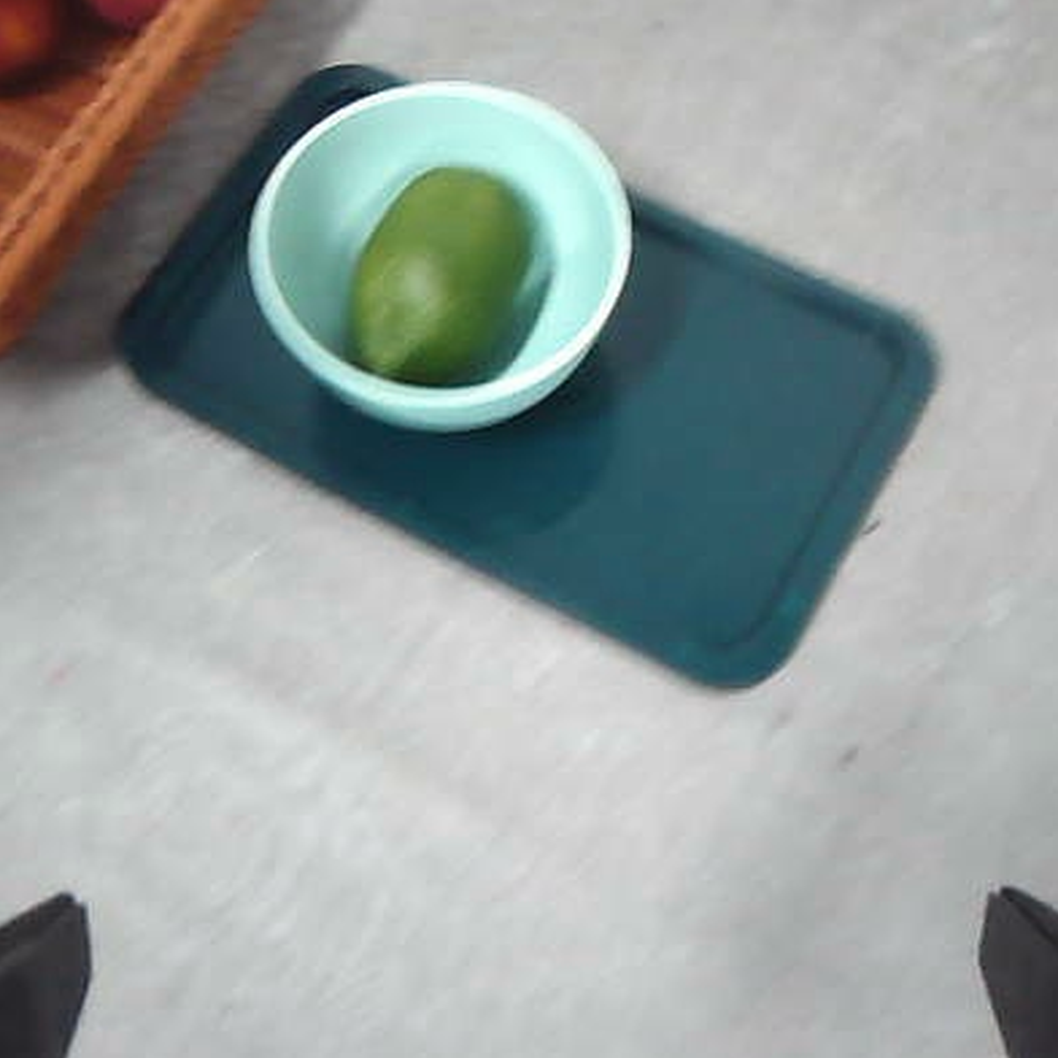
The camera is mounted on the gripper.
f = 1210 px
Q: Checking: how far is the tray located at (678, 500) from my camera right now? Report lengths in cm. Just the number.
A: 43.2
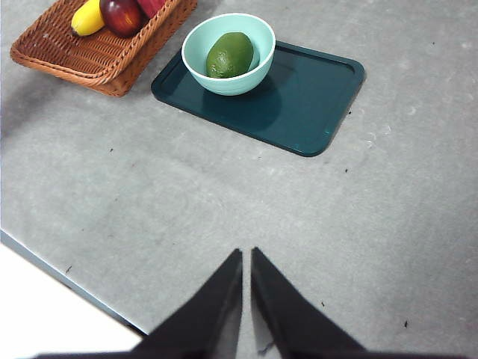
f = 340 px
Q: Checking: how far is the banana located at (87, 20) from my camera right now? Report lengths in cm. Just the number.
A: 53.0
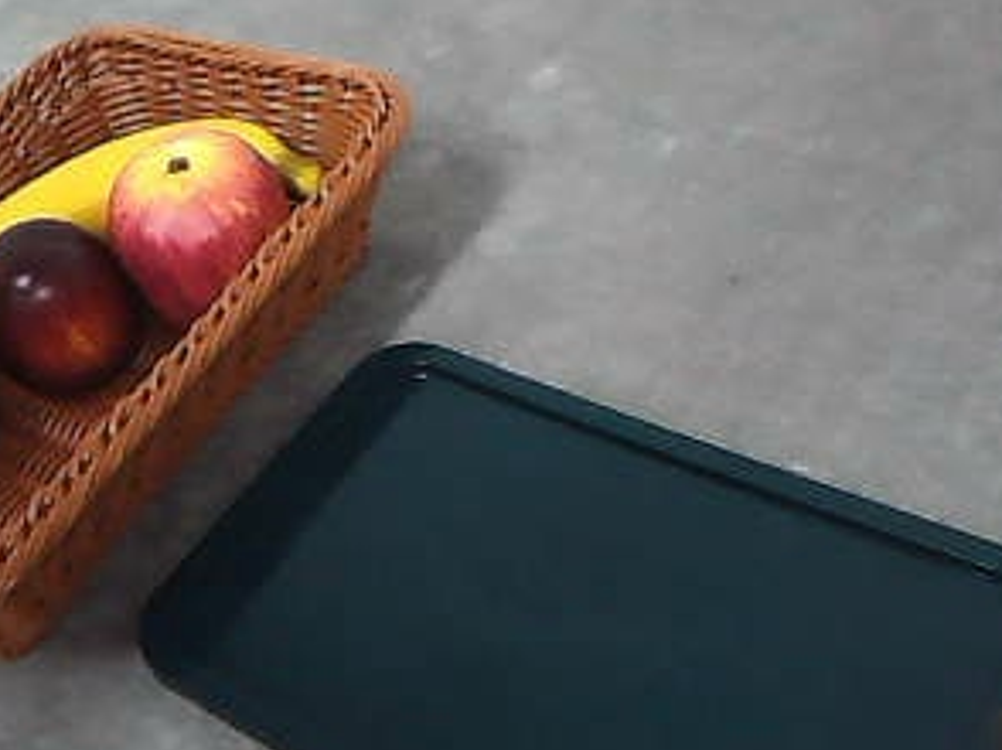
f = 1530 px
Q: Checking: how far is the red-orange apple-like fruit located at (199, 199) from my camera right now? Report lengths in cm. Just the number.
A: 58.0
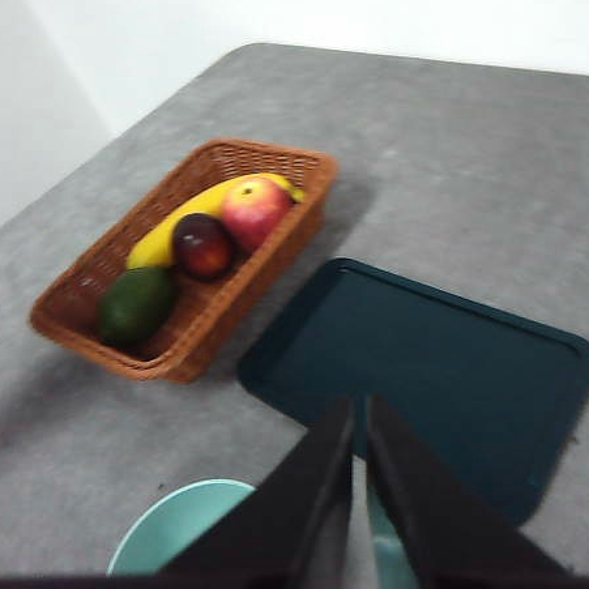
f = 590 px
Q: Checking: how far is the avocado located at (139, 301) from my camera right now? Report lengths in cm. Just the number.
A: 55.2
